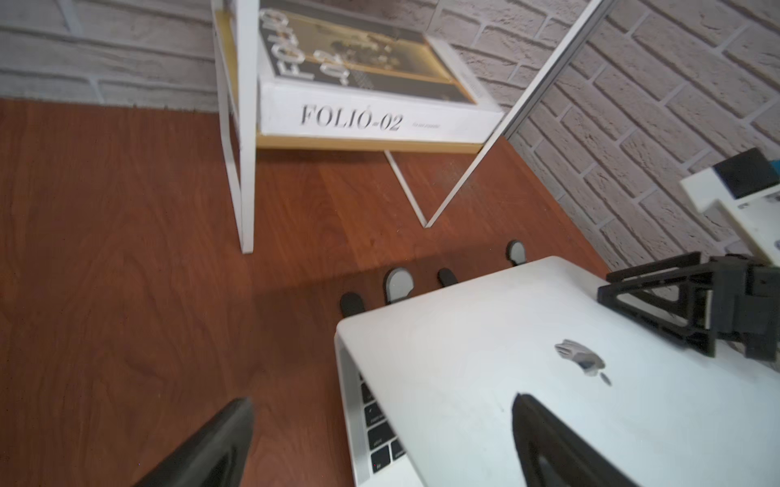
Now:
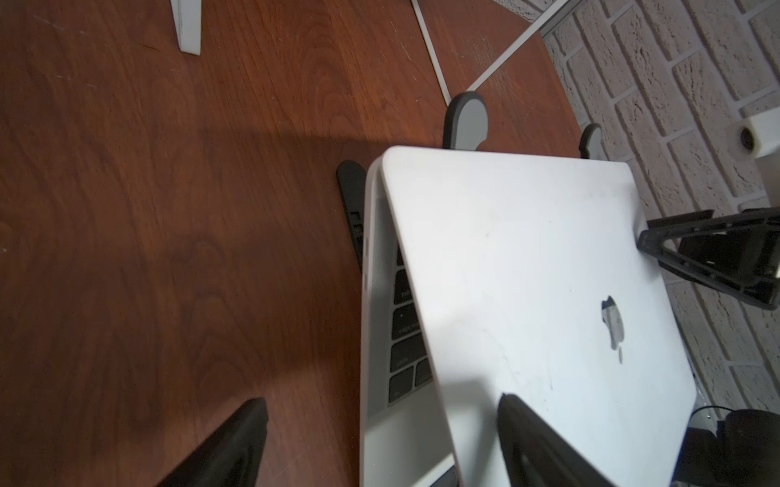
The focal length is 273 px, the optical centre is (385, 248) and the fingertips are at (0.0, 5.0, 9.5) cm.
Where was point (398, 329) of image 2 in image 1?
[369, 420]
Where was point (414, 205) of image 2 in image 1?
[364, 346]
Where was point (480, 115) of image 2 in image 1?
[404, 279]
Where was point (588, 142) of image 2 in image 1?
[511, 253]
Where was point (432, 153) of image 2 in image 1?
[373, 312]
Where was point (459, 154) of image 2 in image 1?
[393, 306]
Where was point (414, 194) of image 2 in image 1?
[363, 341]
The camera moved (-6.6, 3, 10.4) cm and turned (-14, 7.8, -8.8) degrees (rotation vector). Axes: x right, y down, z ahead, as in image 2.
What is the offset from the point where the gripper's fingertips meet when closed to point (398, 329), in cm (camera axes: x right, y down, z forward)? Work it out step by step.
Same point in image 1: (369, 420)
Lens distortion: small
With the camera's turn undone = (369, 420) rotated by (14, -7.8, 8.8) degrees = (316, 334)
Shift in x = 316 - 398 = -82 px
Pixels from centre = 316 - 385 = -69 px
Depth = (focal length * move right - pixels from centre * move ahead) / shift = (273 * (-6.6) - (-69) * 10.4) / (-82) = (-1801.8 - (-717.6)) / (-82) = -1084.2 / (-82) = 13.2 cm
Right of the camera ≈ 0.6 cm
Down from the camera ≈ 3.7 cm
Offset = (right, down, depth) - fingertips = (0.6, 3.7, 13.2) - (0.0, 5.0, 9.5) = (0.6, -1.3, 3.7) cm
Between the fingers? no
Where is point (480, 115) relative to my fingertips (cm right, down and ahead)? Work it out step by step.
Same point in image 1: (404, 279)
Lens distortion: small
With the camera's turn undone = (404, 279) rotated by (14, -7.8, 8.8) degrees = (367, 212)
Shift in x = 367 - 480 = -113 px
Pixels from centre = 367 - 385 = -18 px
Depth = (focal length * move right - pixels from centre * move ahead) / shift = (273 * (-6.6) - (-18) * 10.4) / (-113) = (-1801.8 - (-187.2)) / (-113) = -1614.6 / (-113) = 14.3 cm
Right of the camera ≈ 5.0 cm
Down from the camera ≈ -6.5 cm
Offset = (right, down, depth) - fingertips = (5.0, -6.5, 14.3) - (0.0, 5.0, 9.5) = (5.0, -11.5, 4.8) cm
Between the fingers? no
